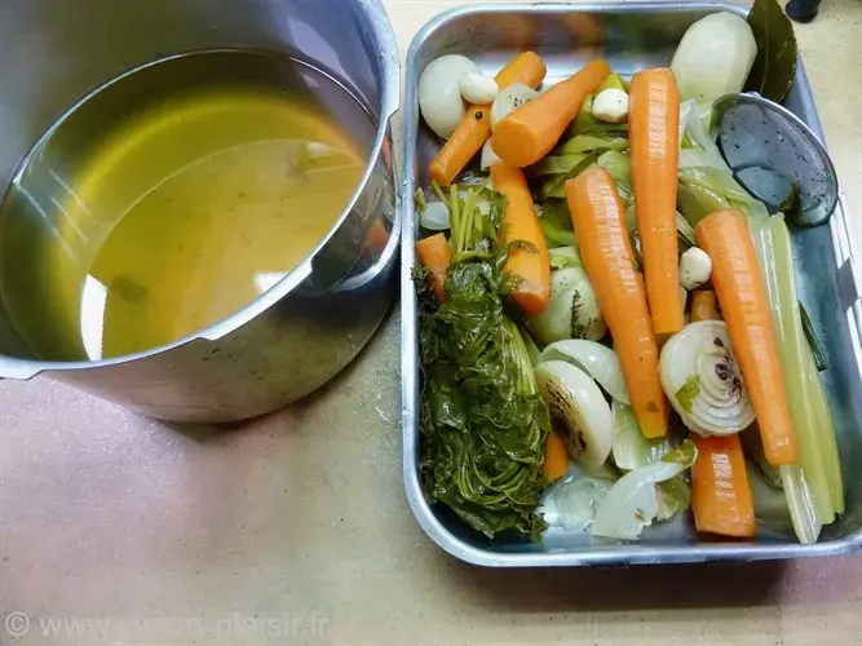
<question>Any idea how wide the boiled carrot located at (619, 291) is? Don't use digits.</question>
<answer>three centimetres</answer>
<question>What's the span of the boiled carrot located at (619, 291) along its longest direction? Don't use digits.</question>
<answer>sixteen centimetres</answer>
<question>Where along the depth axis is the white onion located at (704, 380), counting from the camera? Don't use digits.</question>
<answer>sixty-two centimetres</answer>
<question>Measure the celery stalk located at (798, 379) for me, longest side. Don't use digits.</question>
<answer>eighteen centimetres</answer>
